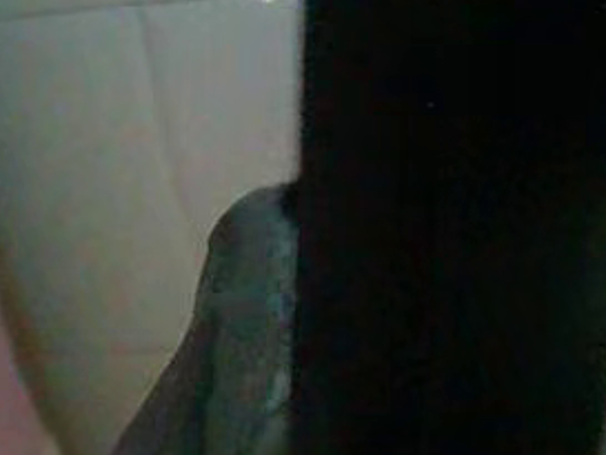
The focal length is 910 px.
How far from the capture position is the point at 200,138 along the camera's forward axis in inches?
21.06

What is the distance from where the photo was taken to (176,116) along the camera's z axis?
1.737ft

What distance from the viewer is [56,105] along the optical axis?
53.6cm

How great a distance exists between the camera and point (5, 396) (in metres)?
0.47

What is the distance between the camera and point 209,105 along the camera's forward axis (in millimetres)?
523

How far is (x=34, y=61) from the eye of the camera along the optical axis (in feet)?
1.72
